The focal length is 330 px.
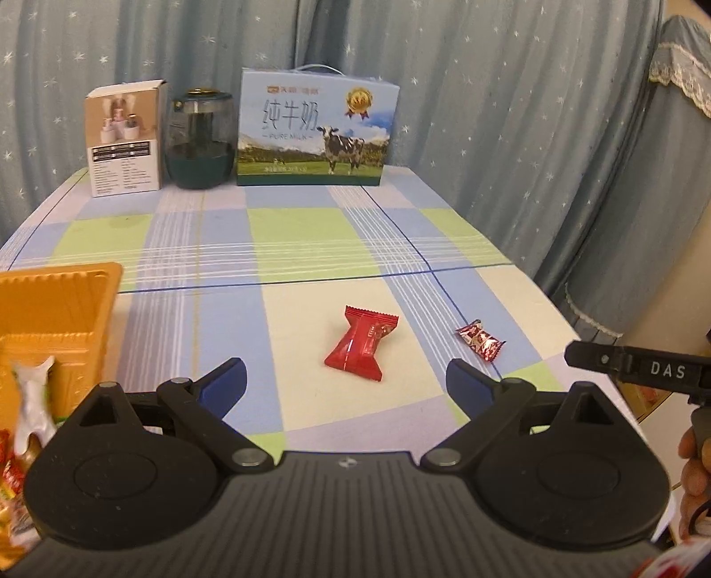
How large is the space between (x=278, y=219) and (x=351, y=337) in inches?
9.91

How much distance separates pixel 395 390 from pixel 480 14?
88.4 cm

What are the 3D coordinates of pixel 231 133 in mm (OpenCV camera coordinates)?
(-195, -248, 495)

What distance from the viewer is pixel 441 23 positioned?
1.975 ft

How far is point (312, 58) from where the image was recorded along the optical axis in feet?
1.984

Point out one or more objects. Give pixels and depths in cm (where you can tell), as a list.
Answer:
- dark glass jar [200, 142]
- worktop [310, 231]: 45.9 cm
- small product box [124, 139]: 41.5 cm

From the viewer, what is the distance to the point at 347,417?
0.832 ft

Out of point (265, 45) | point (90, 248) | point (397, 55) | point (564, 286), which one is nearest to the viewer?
point (90, 248)

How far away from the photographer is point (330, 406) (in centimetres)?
25.9

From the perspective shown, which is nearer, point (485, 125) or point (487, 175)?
point (485, 125)

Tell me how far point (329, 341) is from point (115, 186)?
1.520 feet

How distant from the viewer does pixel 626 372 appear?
13.9 cm

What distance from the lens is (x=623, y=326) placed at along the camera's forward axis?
1028mm

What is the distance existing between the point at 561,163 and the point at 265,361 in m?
1.148

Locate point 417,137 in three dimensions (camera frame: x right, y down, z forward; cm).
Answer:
(18.0, -37.4, 79.5)

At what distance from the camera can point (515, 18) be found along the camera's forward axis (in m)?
0.626

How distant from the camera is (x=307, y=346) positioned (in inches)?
11.99
